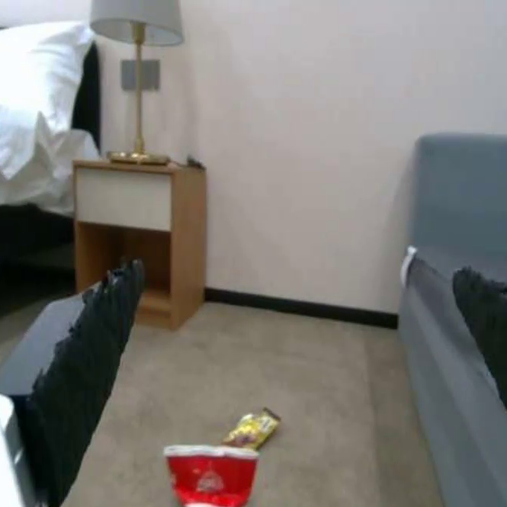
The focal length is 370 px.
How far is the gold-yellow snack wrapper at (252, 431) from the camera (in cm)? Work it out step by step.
Actual size ≈ 7.4 cm
Opposite edges: (239, 420), (264, 441)
Apparent size = √((264 - 239)² + (441 - 420)²) = 33 px
Depth = focal length · actual size / apparent size = 370 · 7.4 / 33 = 83.0 cm
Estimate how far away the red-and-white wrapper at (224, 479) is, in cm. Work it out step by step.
Actual size ≈ 15.0 cm
Opposite edges: (171, 479), (253, 479)
Apparent size = 253 - 171 = 82 px
Depth = focal length · actual size / apparent size = 370 · 15.0 / 82 = 67.7 cm
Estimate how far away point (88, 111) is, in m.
1.600
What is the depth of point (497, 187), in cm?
122.0
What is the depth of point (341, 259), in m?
1.519
